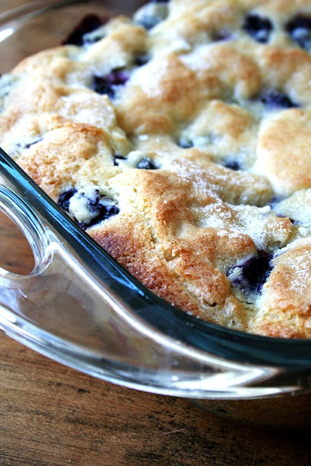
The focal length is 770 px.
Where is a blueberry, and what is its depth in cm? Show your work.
Position in the image: (251, 273)
Opposite edges: (236, 286), (272, 255)
Span in pixels = √((272 − 236)² + (286 − 255)²) = 48 px
Actual span ≈ 1.5 cm
Depth = focal length × actual span ÷ span in pixels = 770 × 1.5 ÷ 48 = 24.1 cm
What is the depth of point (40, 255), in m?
0.23
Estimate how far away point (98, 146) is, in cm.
26.5
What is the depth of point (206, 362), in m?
0.20
